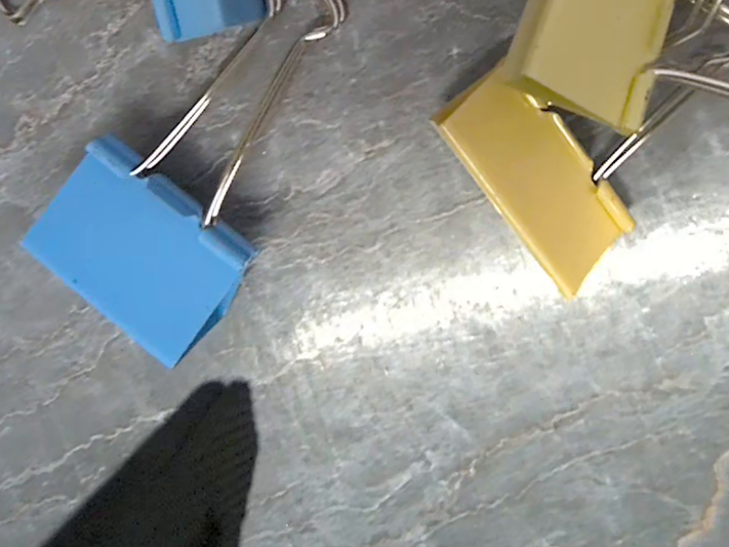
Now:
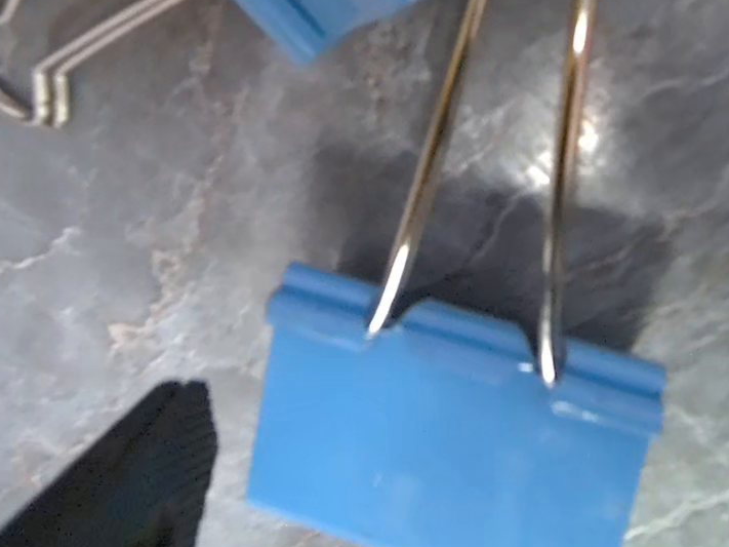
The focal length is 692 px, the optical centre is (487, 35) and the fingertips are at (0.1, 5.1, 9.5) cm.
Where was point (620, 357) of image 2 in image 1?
[240, 236]
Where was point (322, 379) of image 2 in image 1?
[96, 188]
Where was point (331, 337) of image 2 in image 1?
[113, 166]
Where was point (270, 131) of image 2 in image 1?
[128, 73]
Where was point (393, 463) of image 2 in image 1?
[111, 245]
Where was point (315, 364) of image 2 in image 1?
[97, 183]
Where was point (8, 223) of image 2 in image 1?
out of view
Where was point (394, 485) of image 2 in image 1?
[106, 257]
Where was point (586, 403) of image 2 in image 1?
[215, 244]
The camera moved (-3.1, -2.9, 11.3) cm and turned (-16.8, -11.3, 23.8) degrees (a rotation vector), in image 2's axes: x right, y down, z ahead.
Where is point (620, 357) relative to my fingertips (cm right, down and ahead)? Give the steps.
Same point in image 1: (240, 236)
Lens distortion: small
Without the rotation = (240, 236) rotated by (16.8, 11.3, -23.8) degrees = (443, 77)
Parallax in y = 77 - 357 = -280 px
Pixels from centre = 77 - 35 = 42 px
Depth = (focal length · move down - pixels from centre · move ahead) / parallax = (692 · (-2.9) - 42 · 11.3) / (-280) = (-2006.8 - 474.6) / (-280) = -2481.4 / (-280) = 8.9 cm
Right of the camera ≈ 1.7 cm
Down from the camera ≈ 3.9 cm
Offset = (right, down, depth) - fingertips = (1.7, 3.9, 8.9) - (0.1, 5.1, 9.5) = (1.6, -1.2, -0.6) cm
Between the fingers? maybe
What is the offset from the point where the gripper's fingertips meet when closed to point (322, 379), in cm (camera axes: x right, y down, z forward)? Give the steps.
Same point in image 1: (96, 188)
Lens distortion: small
Without the rotation = (96, 188) rotated by (16.8, 11.3, -23.8) degrees = (313, 85)
Parallax in y = 85 - 379 = -294 px
Pixels from centre = 85 - 35 = 50 px
Depth = (focal length · move down - pixels from centre · move ahead) / parallax = (692 · (-2.9) - 50 · 11.3) / (-294) = (-2006.8 - 565) / (-294) = -2571.8 / (-294) = 8.7 cm
Right of the camera ≈ -2.1 cm
Down from the camera ≈ 4.1 cm
Offset = (right, down, depth) - fingertips = (-2.1, 4.1, 8.7) - (0.1, 5.1, 9.5) = (-2.2, -1.0, -0.8) cm
Between the fingers? maybe
